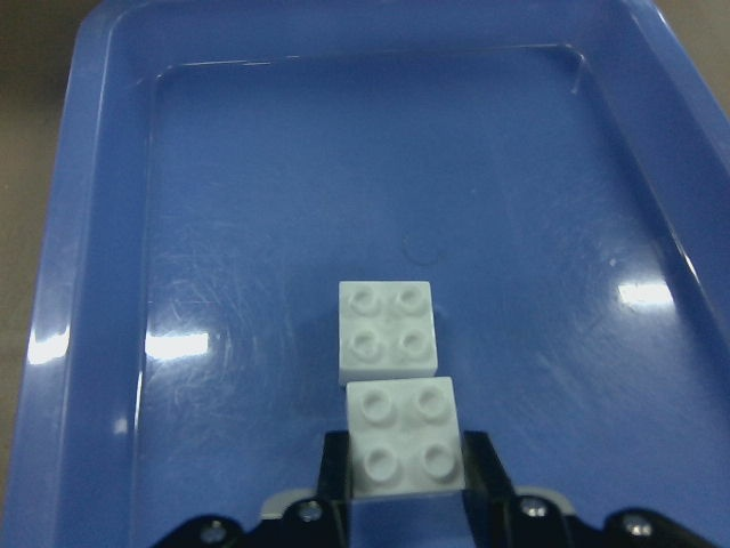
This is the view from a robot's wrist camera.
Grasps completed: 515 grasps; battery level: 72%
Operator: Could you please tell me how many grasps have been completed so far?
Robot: 515 grasps
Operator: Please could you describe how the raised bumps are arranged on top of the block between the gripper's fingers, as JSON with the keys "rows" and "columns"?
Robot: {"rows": 2, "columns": 2}
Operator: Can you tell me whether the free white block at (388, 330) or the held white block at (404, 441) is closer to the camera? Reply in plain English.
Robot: Should be the held white block.
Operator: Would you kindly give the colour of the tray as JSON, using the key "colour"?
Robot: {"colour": "blue"}
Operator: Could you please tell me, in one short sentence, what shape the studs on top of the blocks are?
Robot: The studs are round.
